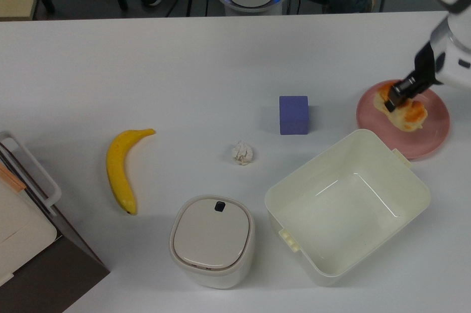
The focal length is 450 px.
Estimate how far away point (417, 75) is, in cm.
76.8
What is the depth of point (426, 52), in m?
0.741
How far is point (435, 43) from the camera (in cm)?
71.0
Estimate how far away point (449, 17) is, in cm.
68.6
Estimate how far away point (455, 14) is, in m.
0.664
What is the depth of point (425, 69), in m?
0.753
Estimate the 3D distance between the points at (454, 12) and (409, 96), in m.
0.185
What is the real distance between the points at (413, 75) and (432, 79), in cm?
3.3
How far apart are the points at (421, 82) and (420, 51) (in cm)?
5.6
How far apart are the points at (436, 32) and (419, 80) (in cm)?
9.0
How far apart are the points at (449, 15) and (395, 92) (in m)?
0.156
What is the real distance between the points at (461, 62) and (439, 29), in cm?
6.6
